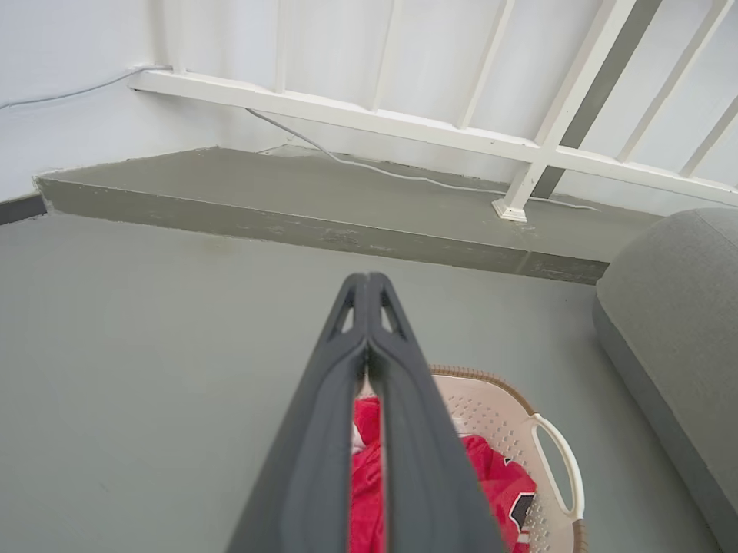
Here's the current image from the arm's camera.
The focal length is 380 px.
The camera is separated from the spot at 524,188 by 89.9 cm.
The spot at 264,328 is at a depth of 62.6 cm.
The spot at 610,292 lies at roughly 68.8 cm from the camera.
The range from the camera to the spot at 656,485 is 57.5 cm.
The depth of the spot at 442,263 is 85.7 cm.
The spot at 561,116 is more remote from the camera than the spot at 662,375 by 21.1 cm.
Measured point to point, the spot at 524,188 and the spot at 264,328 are 67.7 cm apart.
